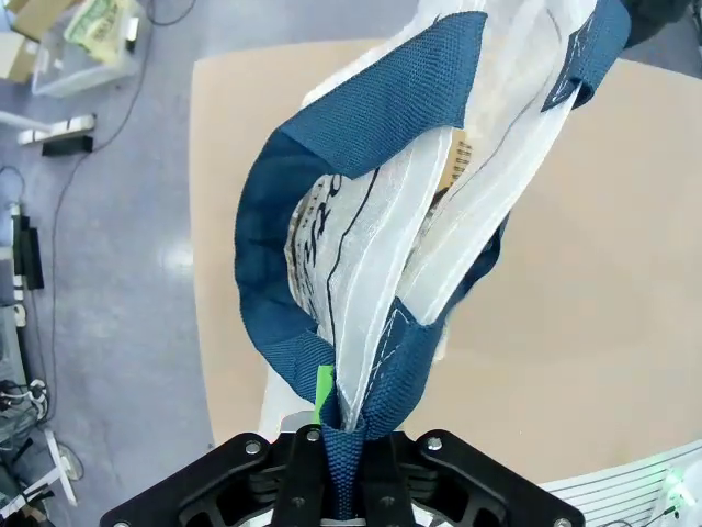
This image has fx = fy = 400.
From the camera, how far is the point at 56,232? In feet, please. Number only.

5.0

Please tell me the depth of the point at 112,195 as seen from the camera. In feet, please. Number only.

4.8

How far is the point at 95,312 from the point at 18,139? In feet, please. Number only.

3.4

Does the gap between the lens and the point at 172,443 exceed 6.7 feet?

No.

